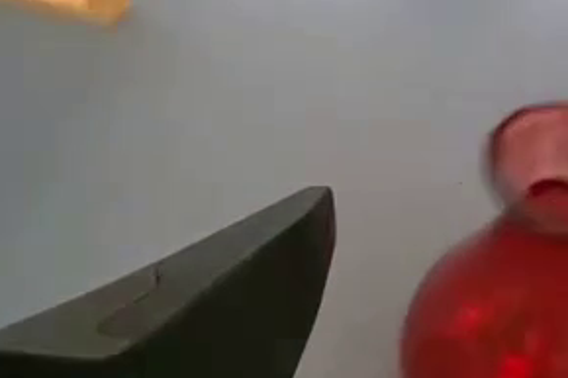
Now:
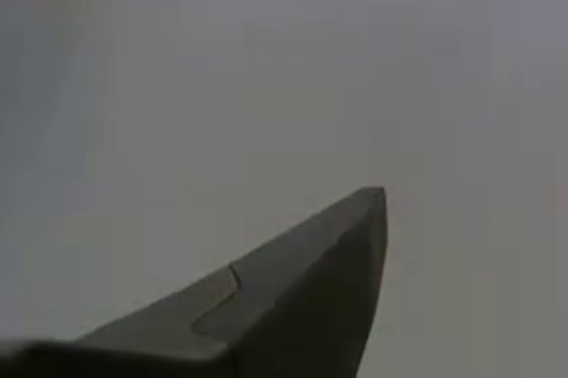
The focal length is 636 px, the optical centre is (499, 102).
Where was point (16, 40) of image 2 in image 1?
[16, 85]
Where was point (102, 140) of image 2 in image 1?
[106, 237]
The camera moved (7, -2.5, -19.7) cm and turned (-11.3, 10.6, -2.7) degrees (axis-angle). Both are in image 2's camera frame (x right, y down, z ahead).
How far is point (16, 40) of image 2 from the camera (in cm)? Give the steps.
Match in image 1: (16, 85)
Lens distortion: too large to triangulate
Depth ≈ 41.3 cm
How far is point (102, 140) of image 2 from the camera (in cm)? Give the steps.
Match in image 1: (106, 237)
Lens distortion: small
Corrected for the turn = (106, 237) rotated by (11.3, -10.6, 2.7) degrees = (-73, 96)
Parallax in x = -73 - 102 = -175 px
Pixels from centre = -73 - 499 = -572 px
Depth = (focal length · move right - pixels from centre · move ahead) / parallax = (636 · 7 - (-572) · (-19.7)) / (-175) = (4452 - 11268.4) / (-175) = -6816.4 / (-175) = 39.0 cm
